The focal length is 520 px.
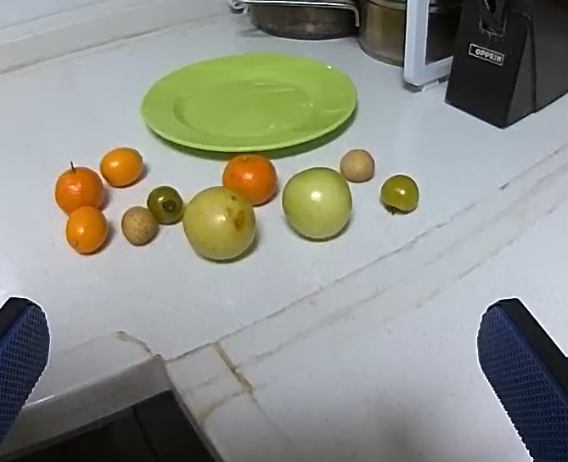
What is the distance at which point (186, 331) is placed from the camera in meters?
0.316

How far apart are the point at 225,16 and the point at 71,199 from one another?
52.9 centimetres

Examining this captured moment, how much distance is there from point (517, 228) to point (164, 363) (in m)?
0.273

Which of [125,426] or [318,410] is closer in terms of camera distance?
[318,410]

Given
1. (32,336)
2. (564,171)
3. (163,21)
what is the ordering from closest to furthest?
1. (32,336)
2. (564,171)
3. (163,21)

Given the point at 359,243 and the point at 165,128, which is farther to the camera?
the point at 165,128

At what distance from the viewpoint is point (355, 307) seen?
1.078ft

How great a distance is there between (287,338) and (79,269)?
15.7cm

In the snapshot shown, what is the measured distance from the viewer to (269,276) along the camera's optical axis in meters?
0.352

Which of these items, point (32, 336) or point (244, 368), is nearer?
point (32, 336)

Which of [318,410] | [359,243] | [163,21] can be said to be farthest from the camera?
[163,21]

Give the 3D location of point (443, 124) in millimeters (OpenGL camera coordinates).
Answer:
(163, 104, -507)

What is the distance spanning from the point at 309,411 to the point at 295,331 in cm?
5.7

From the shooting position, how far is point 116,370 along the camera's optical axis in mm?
291

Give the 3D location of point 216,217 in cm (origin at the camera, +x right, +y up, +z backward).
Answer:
(-4.4, 0.8, -33.9)

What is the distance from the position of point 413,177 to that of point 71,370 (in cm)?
30.6

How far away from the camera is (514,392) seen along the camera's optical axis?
9.6 cm

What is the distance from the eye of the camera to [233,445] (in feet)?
0.840

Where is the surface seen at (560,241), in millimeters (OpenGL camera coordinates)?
(211, -15, -363)

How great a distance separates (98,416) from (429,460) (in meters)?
0.191

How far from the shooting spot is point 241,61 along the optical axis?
0.600 metres

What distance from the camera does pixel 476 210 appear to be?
1.308 feet

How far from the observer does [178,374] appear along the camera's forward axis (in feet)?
0.958
